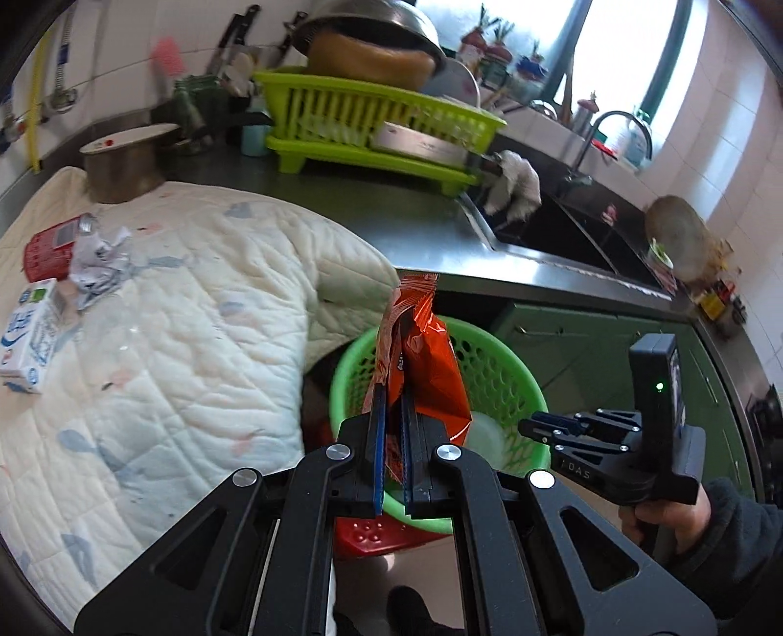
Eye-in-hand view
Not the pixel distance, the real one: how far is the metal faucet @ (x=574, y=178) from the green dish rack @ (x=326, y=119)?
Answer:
28.6 in
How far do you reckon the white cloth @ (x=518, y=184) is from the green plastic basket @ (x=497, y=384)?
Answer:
13.2 in
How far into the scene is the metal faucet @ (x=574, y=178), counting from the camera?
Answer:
28.0 in
